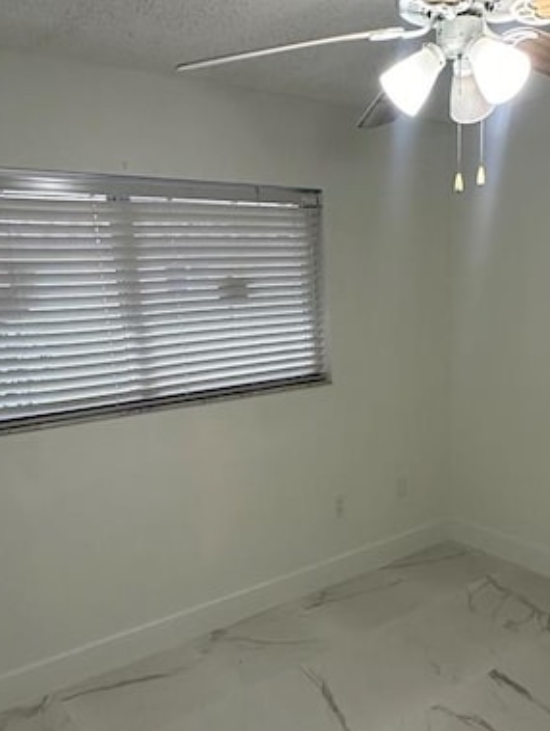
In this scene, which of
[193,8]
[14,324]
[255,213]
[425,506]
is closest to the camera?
[193,8]

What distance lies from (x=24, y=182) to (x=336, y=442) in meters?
1.65

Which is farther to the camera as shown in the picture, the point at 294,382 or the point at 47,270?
the point at 294,382

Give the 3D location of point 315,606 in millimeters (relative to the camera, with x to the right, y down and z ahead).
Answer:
(197, 1143, 2966)

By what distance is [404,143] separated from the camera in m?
3.23

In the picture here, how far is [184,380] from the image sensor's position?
9.03ft

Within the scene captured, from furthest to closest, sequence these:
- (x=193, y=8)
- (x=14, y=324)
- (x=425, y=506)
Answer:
(x=425, y=506)
(x=14, y=324)
(x=193, y=8)

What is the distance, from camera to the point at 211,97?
8.87 feet

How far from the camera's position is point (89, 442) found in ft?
8.34

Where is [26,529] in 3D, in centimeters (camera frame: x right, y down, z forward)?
(-88, 61, 243)

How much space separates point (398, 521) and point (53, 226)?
2.13 metres

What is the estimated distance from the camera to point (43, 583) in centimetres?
247

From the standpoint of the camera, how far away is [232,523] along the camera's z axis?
9.43 feet

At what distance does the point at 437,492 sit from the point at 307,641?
1.23 metres

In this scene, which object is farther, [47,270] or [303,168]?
[303,168]

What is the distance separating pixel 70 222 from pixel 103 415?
0.69 meters

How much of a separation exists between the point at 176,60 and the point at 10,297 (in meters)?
0.98

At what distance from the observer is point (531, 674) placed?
2.29m

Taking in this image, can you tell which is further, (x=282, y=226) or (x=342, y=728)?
(x=282, y=226)

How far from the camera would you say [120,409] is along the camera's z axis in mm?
2607

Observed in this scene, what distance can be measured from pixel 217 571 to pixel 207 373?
87 centimetres

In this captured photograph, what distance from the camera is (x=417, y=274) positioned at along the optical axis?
10.8 ft

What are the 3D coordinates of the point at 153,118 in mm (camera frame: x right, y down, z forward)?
(-414, -856, 2583)
